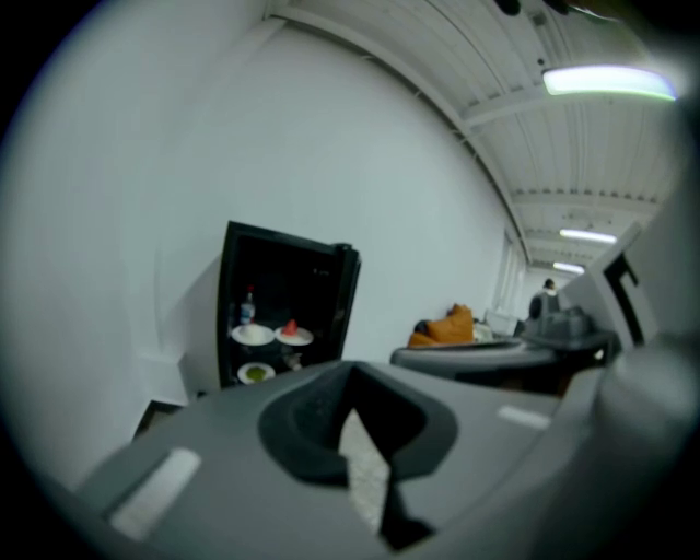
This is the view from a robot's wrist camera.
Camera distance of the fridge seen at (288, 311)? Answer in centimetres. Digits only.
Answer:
79.9
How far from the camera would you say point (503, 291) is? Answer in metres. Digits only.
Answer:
2.656
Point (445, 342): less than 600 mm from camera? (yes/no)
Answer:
No.
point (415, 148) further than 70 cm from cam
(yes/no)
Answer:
Yes.
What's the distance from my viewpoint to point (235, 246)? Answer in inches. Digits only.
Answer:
15.4
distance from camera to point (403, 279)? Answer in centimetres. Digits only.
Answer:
120.6
